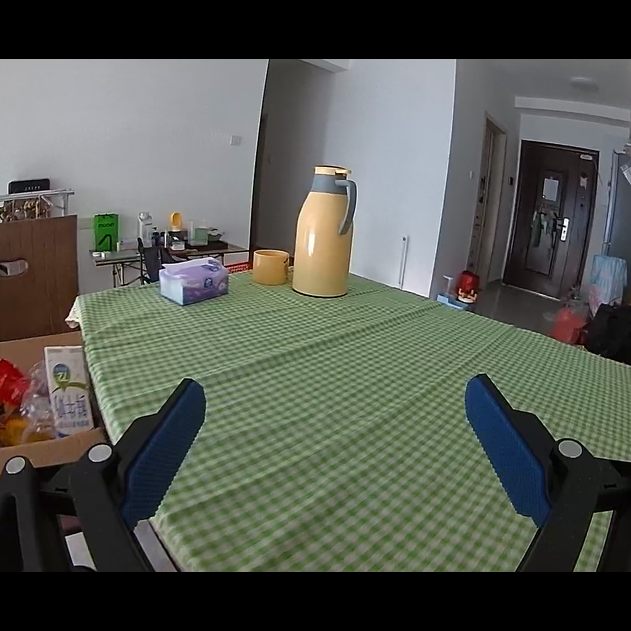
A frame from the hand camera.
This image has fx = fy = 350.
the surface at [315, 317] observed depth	69 centimetres.
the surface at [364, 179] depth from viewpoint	331 centimetres.
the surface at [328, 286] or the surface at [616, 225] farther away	The surface at [616, 225].
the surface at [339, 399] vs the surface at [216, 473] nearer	The surface at [216, 473].
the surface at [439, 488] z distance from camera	28 centimetres.
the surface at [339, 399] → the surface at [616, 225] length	309 centimetres.
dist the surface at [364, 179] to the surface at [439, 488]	342 centimetres.
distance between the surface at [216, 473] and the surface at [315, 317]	43 centimetres.
